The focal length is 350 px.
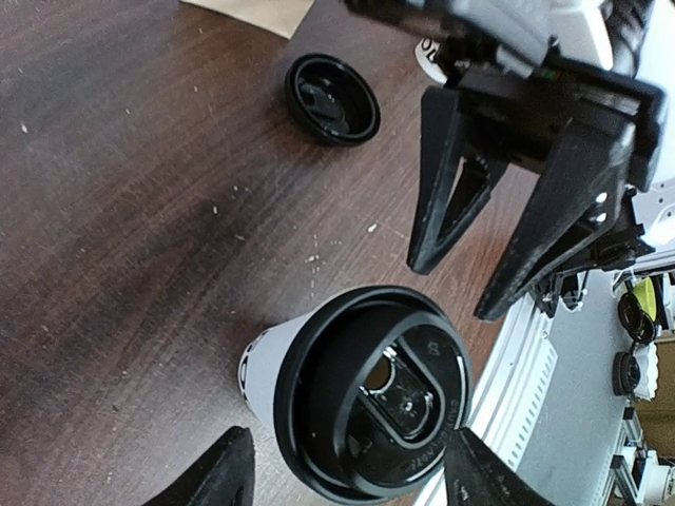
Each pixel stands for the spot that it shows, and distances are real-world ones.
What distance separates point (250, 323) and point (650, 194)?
418 millimetres

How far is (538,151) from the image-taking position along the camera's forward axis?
0.14 m

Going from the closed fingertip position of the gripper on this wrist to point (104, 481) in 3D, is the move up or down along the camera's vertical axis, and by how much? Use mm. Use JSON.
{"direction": "down", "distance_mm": 75}

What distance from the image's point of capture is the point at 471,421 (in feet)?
1.00

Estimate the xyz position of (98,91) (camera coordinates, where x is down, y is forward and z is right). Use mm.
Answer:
(-121, 186, -174)

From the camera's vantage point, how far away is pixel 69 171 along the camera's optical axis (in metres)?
0.17

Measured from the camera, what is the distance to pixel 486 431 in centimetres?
31.3

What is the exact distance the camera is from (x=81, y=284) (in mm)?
168

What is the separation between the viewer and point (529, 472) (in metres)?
0.34

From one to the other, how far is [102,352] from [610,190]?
0.829 ft

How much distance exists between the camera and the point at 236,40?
25.1cm

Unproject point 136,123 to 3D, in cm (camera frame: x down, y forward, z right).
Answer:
(-9.5, 19.9, -14.3)

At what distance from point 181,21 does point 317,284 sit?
247 mm

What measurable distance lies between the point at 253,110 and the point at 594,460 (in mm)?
709

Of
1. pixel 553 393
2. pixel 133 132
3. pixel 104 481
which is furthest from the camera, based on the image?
pixel 553 393

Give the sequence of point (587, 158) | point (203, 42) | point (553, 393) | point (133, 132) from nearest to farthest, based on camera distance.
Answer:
1. point (587, 158)
2. point (133, 132)
3. point (203, 42)
4. point (553, 393)

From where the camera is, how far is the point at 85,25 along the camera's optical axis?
18.2 centimetres

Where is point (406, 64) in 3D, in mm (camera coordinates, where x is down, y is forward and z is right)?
(-228, 359, 68)

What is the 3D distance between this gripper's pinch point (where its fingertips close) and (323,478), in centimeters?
2.7

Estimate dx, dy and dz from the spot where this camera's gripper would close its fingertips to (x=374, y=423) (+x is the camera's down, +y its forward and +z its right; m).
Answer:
(0.001, 0.018, 0.008)

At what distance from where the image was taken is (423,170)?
5.58 inches

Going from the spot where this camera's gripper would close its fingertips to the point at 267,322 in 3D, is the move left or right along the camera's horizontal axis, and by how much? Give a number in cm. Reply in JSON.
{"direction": "left", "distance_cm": 5.3}

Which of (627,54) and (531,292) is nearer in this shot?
(627,54)

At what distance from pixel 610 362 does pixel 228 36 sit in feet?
2.48

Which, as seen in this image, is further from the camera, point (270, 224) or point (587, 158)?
point (270, 224)

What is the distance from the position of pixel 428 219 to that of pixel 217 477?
0.12m
